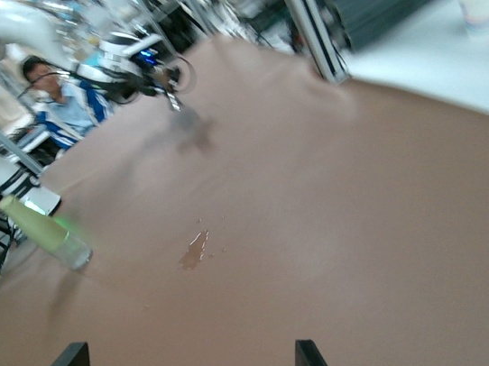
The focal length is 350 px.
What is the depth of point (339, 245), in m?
0.49
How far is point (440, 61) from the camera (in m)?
0.63
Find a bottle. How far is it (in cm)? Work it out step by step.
Pixel: (41, 229)
Edge pixels: (1, 200), (87, 262)
Apparent size = √((87 - 1)² + (262 - 200)²) = 106 px
True size ≈ 24.0 cm
Depth = focal length · true size / apparent size = 350 · 24.0 / 106 = 79.2 cm
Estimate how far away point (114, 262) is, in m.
0.81
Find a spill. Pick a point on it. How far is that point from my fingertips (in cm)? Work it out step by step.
Where the fingertips would meet: at (193, 344), depth ≈ 16.4 cm
Spill: at (191, 259), depth ≈ 65.6 cm
Ahead = object depth - fingertip depth = 65.6 - 16.4 = 49.2 cm
Right of the fingertips ≈ -3.6 cm
Down from the fingertips ≈ 1.8 cm
Straight-line distance = √(ahead² + right² + down²) = √(49.2² + (-3.6)² + 1.8²) = 49.4 cm
